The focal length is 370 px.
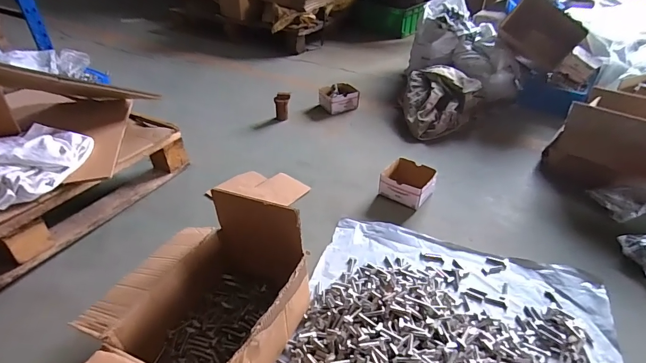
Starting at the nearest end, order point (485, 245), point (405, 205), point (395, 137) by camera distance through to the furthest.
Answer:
point (485, 245) → point (405, 205) → point (395, 137)

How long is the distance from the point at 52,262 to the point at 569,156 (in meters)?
1.702

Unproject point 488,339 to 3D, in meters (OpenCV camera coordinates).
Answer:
(0.353, 0.337, 0.786)

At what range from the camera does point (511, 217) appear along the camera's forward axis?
120.8 cm

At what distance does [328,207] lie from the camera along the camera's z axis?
128.0 centimetres

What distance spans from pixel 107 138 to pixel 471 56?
1.639m

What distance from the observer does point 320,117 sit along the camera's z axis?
183.5cm

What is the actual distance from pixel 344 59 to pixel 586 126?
1534mm

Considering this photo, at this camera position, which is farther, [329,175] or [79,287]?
[329,175]

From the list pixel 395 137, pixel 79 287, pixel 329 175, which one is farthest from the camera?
pixel 395 137

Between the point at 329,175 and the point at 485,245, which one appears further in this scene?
the point at 329,175

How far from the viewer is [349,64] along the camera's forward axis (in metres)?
2.386

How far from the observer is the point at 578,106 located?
1.266m

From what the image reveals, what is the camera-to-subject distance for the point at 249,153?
1517 millimetres

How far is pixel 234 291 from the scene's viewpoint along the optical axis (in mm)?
904

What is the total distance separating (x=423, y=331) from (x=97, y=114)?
1300 mm

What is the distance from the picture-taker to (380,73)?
223.6 cm

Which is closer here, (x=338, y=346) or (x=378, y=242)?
(x=338, y=346)

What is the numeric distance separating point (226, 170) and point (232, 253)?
588mm

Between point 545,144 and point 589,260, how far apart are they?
0.536 meters

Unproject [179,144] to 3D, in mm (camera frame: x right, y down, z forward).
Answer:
(-521, -134, 1343)

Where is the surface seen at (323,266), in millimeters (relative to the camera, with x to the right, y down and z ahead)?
(2, 234, 1013)

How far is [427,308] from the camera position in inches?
32.19
